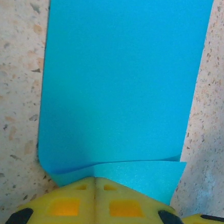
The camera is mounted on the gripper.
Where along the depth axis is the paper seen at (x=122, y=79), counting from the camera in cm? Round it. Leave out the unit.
9
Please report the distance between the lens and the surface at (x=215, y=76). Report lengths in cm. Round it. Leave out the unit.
16
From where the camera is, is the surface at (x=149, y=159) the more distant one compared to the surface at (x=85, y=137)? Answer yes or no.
yes
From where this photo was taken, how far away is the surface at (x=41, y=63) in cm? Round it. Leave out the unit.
7
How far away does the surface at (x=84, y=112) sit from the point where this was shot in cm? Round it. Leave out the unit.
8
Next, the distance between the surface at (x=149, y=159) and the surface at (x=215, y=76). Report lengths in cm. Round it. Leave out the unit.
9
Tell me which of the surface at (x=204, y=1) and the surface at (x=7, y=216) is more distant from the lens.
surface at (x=204, y=1)
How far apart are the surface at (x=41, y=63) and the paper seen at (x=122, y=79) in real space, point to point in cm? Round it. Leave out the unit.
4
